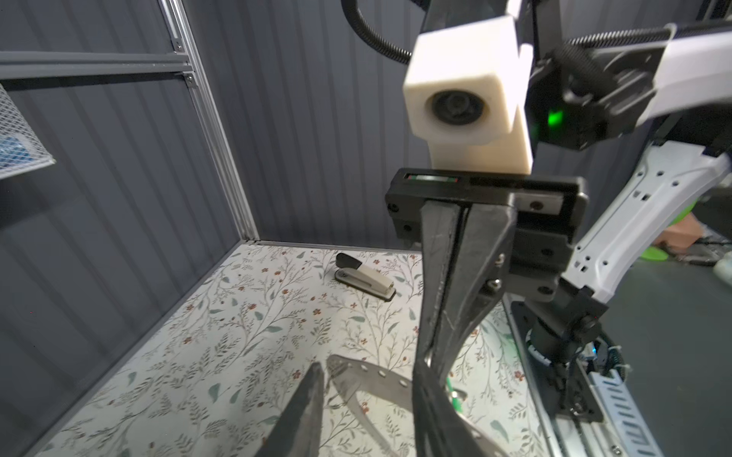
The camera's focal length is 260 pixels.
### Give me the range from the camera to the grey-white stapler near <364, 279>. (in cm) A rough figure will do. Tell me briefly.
In this image, the depth of the grey-white stapler near <364, 279> is roughly 58 centimetres.

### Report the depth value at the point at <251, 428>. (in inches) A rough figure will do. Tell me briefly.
The point at <251, 428> sits 15 inches from the camera.

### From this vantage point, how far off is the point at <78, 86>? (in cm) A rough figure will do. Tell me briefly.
The distance between the lens and the point at <78, 86> is 42 centimetres.

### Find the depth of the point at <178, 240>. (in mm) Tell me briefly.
The estimated depth of the point at <178, 240> from the camera is 620 millimetres.

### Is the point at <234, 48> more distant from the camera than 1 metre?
no

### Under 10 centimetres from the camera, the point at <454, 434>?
yes

